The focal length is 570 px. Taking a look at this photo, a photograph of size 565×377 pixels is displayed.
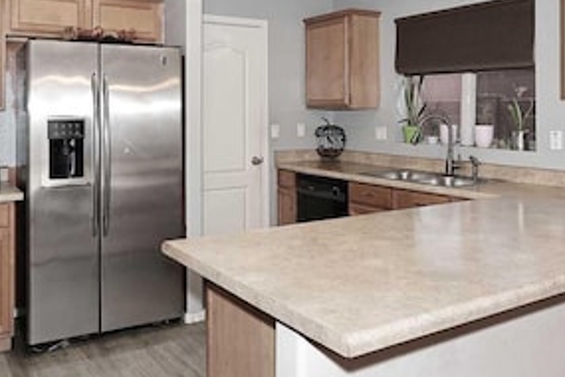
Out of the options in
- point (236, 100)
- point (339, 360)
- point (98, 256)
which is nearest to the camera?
point (339, 360)

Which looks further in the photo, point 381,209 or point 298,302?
point 381,209

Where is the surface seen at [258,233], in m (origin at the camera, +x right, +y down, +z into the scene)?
(-0.09, 0.15, 2.06)

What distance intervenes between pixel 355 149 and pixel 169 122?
2.05m

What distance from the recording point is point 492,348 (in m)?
1.88

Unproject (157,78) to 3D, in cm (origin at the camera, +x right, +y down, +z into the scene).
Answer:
(-79, -70, 348)

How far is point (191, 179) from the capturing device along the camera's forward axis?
3706mm

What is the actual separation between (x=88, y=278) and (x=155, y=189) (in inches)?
25.6

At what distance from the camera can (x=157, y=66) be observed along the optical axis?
11.4 feet

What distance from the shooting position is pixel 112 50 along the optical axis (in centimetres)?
332

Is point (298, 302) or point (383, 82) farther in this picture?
point (383, 82)

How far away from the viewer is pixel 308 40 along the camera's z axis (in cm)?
501

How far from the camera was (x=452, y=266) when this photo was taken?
1737mm

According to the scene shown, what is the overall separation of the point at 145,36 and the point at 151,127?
73cm

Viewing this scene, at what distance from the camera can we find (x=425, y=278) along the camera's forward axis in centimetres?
161

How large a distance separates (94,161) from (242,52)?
6.02ft

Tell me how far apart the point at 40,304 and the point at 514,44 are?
3.32 meters

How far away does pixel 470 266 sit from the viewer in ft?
5.72

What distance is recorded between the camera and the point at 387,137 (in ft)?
15.6

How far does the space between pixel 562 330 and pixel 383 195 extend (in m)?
1.90

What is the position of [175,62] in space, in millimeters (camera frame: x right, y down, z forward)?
(-687, -810, 3522)

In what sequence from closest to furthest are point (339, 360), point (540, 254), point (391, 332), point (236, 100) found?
point (391, 332)
point (339, 360)
point (540, 254)
point (236, 100)
